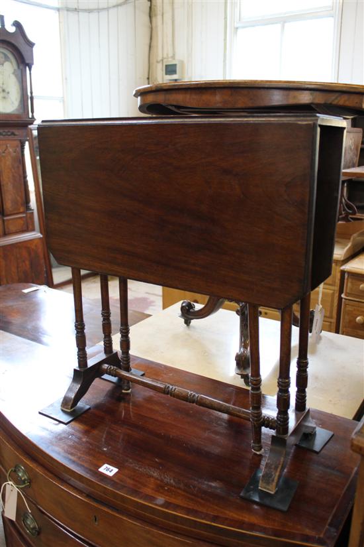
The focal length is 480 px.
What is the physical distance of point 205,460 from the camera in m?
1.00

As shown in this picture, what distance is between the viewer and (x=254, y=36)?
161 inches

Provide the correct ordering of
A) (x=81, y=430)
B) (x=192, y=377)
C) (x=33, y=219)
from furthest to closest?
(x=33, y=219)
(x=192, y=377)
(x=81, y=430)

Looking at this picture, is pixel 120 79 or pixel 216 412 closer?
pixel 216 412

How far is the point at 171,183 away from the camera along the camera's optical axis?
91cm

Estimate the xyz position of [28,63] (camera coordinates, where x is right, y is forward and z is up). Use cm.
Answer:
(-101, 313, 138)

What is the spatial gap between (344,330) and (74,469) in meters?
1.76

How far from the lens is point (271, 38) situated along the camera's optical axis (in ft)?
13.1

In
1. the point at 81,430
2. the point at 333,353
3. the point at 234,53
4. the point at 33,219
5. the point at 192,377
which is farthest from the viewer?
the point at 234,53

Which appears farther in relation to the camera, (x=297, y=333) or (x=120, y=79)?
(x=120, y=79)

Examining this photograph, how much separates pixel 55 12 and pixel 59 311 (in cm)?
309

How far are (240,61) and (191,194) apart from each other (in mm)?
3783

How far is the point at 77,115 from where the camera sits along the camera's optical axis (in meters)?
4.32

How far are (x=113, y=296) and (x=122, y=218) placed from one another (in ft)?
10.1

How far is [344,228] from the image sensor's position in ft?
9.96

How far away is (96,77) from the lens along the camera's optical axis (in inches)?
171

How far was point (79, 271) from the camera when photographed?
1.18m

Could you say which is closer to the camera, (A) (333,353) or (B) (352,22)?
(A) (333,353)

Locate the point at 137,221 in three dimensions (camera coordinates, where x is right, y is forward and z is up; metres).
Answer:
(-0.09, 0.99, 0.11)

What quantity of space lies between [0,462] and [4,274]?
2.20 meters

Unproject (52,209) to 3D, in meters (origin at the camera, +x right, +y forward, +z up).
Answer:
(-0.31, 1.14, 0.15)

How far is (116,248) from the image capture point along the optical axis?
1.05 metres

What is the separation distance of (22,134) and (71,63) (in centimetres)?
126
